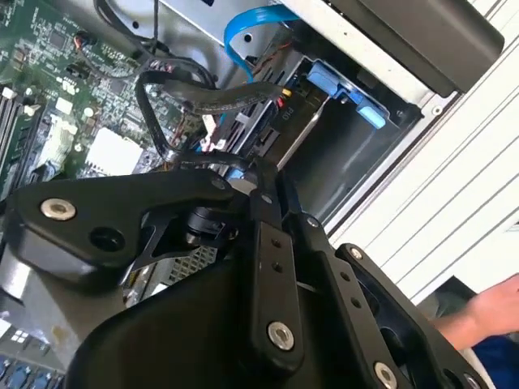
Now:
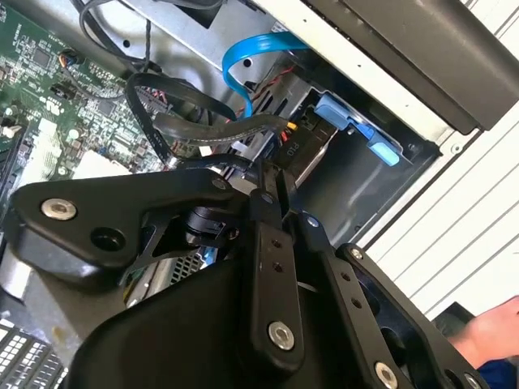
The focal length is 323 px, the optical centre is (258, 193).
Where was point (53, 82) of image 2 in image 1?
[68, 62]
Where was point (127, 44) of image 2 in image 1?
[136, 26]
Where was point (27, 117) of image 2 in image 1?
[46, 97]
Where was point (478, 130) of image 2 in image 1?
[456, 92]
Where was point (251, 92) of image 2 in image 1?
[253, 67]
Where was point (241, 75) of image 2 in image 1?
[242, 50]
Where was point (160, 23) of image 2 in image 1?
[167, 2]
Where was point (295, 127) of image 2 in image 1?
[290, 93]
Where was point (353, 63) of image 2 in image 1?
[339, 31]
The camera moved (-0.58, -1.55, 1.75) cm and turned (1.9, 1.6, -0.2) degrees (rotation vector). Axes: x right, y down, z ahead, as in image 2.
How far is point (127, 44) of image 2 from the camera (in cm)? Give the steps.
Match in image 1: (136, 26)
Lens distortion: small
Without the rotation = (136, 26) rotated by (-1.9, -1.6, 0.2) degrees = (128, 37)
Parallax in y = 37 - 44 = -7 px, too small to triangulate
Depth ≈ 27.4 cm
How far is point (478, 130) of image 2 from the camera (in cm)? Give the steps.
Match in image 1: (456, 92)
Lens distortion: small
Without the rotation = (456, 92) rotated by (-1.9, -1.6, 0.2) degrees = (442, 106)
Parallax in x = 442 - 478 = -36 px
Pixels from centre = 442 - 258 = 184 px
Depth = (focal length × move right - pixels from centre × move ahead) / parallax = (323 × (-0.58) - 184 × 1.75) / (-36) = (-187.34 - 322) / (-36) = -509.34 / (-36) = 14.1 cm
